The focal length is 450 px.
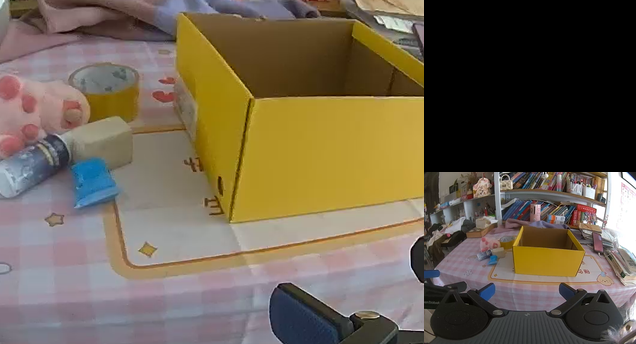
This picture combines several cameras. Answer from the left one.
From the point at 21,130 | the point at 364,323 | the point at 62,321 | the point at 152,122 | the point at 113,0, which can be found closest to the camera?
the point at 364,323

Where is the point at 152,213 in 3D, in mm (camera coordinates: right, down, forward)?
(-50, 35, 378)

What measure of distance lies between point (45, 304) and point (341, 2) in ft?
2.749

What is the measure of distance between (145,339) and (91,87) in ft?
1.029

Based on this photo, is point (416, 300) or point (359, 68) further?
point (359, 68)

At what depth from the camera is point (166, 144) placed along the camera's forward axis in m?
0.466

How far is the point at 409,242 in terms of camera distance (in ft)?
1.266

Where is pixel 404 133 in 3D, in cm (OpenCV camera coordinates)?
(17.4, -3.4, 37.8)

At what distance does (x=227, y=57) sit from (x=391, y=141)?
8.78 inches

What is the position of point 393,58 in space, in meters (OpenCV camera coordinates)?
(0.213, -0.128, 0.477)

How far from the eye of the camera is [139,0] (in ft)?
2.225

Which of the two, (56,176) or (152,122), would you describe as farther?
(152,122)

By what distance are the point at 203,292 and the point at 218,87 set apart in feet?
0.545

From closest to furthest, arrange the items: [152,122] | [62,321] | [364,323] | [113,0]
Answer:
[364,323], [62,321], [152,122], [113,0]

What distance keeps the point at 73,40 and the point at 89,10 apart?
56 mm

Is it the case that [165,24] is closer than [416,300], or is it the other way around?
[416,300]

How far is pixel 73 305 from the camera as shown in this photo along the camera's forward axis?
29.4 cm

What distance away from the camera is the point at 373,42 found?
51.0 cm

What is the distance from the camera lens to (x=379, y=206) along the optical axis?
0.423 m

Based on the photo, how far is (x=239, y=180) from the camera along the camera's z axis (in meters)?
0.352

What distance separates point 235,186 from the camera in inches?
14.04

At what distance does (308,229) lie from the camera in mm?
385

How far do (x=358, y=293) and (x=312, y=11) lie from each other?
0.572 metres
